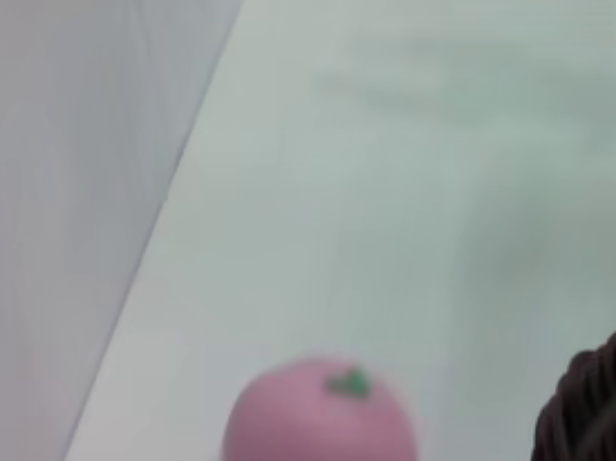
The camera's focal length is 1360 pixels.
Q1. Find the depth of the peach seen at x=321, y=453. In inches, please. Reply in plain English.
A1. From the lens, the peach seen at x=321, y=453 is about 17.2 in away.

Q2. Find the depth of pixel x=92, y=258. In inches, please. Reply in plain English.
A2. From the lens, pixel x=92, y=258 is about 21.4 in away.

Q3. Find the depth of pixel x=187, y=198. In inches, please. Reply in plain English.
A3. From the lens, pixel x=187, y=198 is about 24.6 in away.

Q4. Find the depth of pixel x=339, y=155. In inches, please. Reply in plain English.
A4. From the lens, pixel x=339, y=155 is about 25.1 in away.

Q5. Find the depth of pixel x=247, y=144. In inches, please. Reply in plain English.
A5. From the lens, pixel x=247, y=144 is about 25.7 in away.

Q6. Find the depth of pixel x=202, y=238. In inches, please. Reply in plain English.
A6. From the lens, pixel x=202, y=238 is about 23.7 in away.

